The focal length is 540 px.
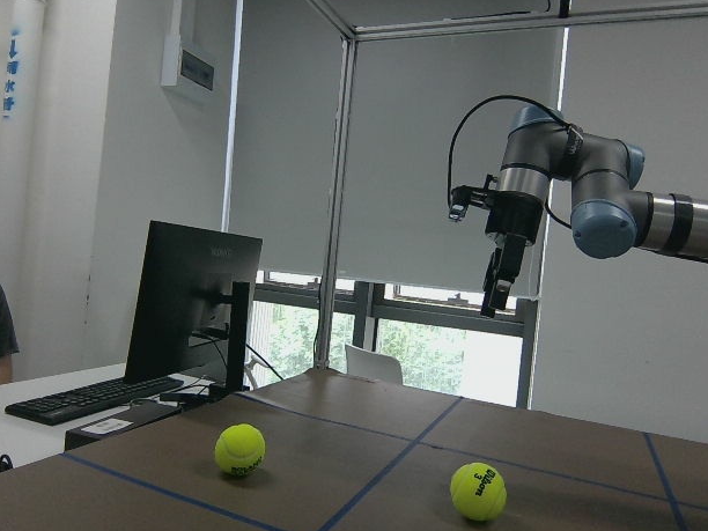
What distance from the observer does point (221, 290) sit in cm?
130.5

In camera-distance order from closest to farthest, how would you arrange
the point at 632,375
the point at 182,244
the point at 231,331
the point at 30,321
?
the point at 182,244
the point at 231,331
the point at 632,375
the point at 30,321

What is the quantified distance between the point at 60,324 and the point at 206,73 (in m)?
1.430

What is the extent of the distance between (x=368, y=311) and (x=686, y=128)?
166.5cm

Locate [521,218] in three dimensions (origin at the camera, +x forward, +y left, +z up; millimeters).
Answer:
(757, -235, 67)

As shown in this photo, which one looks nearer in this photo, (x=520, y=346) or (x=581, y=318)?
(x=581, y=318)

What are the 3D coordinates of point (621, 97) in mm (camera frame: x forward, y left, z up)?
(2287, -1138, 713)

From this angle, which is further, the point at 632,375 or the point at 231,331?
the point at 632,375

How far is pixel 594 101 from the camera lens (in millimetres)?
2328

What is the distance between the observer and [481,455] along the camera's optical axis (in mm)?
918

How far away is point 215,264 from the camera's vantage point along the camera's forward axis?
1.264m

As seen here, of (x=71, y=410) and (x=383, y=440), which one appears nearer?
(x=383, y=440)

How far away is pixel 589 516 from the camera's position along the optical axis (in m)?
0.720

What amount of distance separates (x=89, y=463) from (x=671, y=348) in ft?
7.082

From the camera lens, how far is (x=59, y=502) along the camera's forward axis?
61.0cm

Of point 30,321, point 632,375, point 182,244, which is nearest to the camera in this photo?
point 182,244

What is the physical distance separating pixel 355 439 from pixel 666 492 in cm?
49.5

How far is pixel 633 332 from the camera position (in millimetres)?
2201

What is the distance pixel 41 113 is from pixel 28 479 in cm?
217.6

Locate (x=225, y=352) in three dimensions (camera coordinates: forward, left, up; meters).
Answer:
(1.344, 0.323, -0.218)

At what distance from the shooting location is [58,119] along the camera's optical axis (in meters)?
2.326

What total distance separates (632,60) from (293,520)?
7.800ft

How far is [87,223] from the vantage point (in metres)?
2.254
